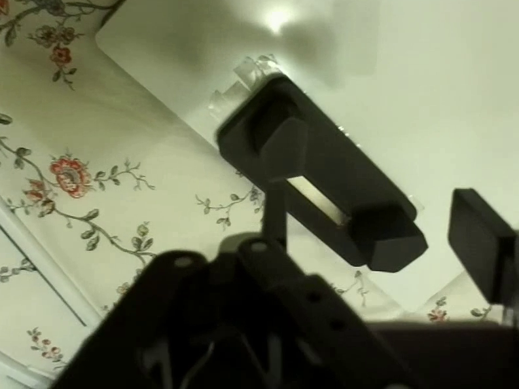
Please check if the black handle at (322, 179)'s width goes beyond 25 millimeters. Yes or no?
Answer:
yes
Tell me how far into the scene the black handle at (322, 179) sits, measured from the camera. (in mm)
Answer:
That's 316 millimeters.
